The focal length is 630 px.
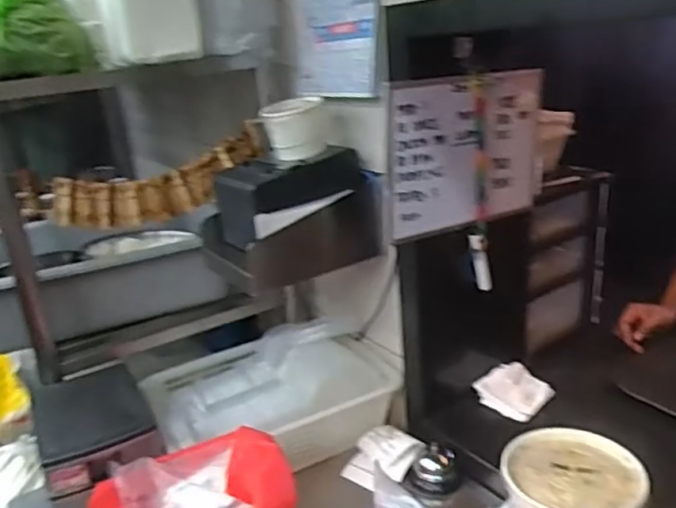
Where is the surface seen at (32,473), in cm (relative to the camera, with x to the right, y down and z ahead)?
(-51.7, 37.0, 103.8)

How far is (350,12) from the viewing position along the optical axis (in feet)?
3.09

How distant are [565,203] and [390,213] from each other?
0.44 metres

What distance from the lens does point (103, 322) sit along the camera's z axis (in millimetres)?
1149

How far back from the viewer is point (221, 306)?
1.19 meters

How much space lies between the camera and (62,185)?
3.107 ft

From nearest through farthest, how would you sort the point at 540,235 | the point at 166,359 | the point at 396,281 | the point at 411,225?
the point at 411,225, the point at 396,281, the point at 540,235, the point at 166,359

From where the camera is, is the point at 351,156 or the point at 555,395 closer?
the point at 351,156

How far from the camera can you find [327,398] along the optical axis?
3.298 feet

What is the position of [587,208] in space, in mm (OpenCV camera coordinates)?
(472, -87, 1205)

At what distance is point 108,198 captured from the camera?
992mm

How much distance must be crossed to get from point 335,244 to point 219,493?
42.2 cm

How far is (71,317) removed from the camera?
1092mm

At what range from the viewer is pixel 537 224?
1.13 meters

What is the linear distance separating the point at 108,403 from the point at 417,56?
67.7cm

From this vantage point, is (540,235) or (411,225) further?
(540,235)

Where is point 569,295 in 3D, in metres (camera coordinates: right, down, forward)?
(0.451, 0.081, 1.243)

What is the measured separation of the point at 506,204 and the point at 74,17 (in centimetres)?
81.1

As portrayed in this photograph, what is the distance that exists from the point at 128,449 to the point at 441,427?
498 millimetres

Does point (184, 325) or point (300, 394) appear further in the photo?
point (184, 325)

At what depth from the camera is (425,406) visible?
1.06 m

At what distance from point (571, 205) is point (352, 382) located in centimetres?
52.9

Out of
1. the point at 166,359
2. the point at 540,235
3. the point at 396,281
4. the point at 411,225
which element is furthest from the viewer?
the point at 166,359
